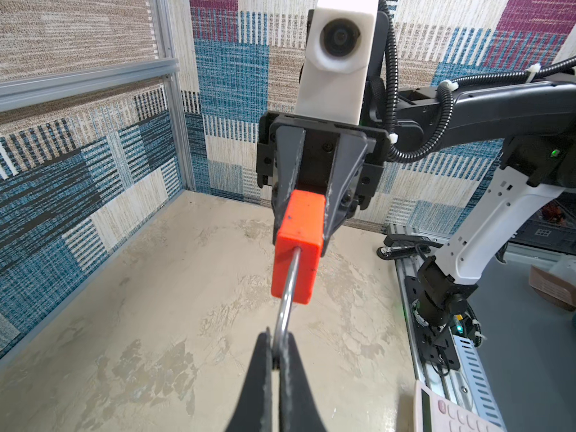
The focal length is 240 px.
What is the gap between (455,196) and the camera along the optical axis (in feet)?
2.354

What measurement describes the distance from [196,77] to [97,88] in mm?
294

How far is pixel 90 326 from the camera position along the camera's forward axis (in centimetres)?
46.6

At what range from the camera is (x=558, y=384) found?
48.4cm

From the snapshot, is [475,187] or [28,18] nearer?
[28,18]

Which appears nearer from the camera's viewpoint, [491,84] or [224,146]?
[491,84]

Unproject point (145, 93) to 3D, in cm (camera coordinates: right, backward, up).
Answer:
(-38.9, -63.5, 31.2)

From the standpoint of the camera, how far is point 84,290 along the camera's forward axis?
52.1 cm

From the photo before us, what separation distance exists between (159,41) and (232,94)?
22.3cm

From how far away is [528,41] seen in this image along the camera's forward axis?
1.659ft

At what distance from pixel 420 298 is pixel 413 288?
8.8cm

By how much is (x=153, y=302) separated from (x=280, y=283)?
513 mm

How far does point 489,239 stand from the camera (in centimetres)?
39.7

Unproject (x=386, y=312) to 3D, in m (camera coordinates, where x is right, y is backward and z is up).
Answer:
(0.220, -0.561, -0.203)

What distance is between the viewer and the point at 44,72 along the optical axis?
40.4cm

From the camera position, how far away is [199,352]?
45.4 centimetres

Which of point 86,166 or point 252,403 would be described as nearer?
point 252,403

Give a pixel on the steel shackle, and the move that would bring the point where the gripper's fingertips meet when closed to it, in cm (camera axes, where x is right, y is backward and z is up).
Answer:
[287, 299], offset (0.4, 0.0, 1.8)
